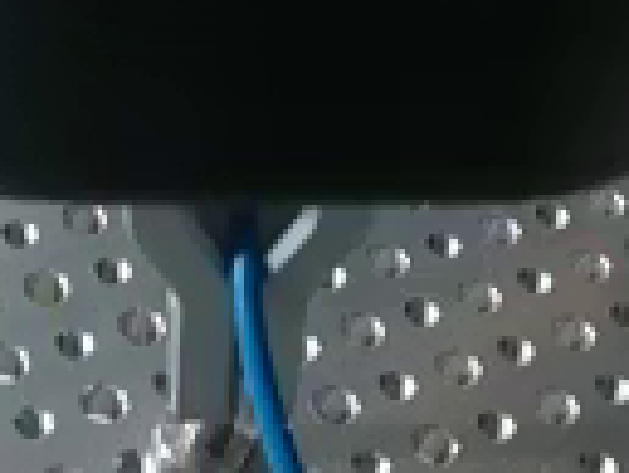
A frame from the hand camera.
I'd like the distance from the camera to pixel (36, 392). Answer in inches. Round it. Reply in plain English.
From the viewpoint of this photo, pixel (36, 392) is 11 inches away.
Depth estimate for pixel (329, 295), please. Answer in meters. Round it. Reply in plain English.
The camera is separated from pixel (329, 295) by 0.30 meters.
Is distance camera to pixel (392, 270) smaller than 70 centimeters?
yes
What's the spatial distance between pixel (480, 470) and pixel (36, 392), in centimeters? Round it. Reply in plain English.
Taking depth into account, pixel (480, 470) and pixel (36, 392) are 8 centimeters apart.
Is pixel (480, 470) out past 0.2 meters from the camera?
yes
